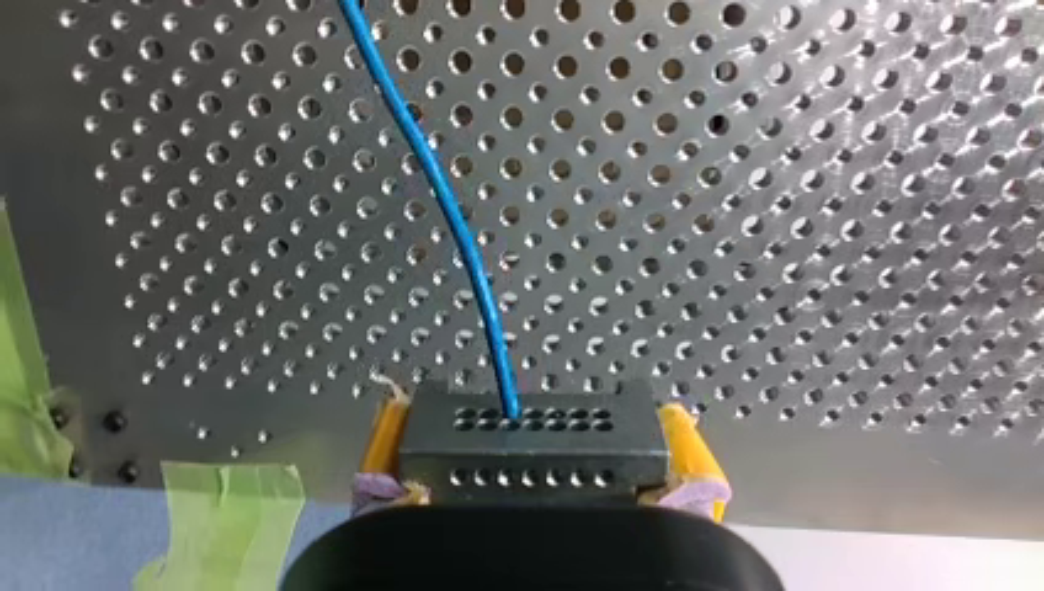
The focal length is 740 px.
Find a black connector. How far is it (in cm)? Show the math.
Location: (493, 469)
Edges: (400, 444), (663, 444)
Size in pixels = 663 - 400 = 263 px
Real size ~ 3.9 cm
Distance = focal length * real size / size in pixels = 740 * 3.9 / 263 = 11.0 cm
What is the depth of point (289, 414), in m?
0.357
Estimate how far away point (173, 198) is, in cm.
31.4
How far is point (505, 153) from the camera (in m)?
0.296
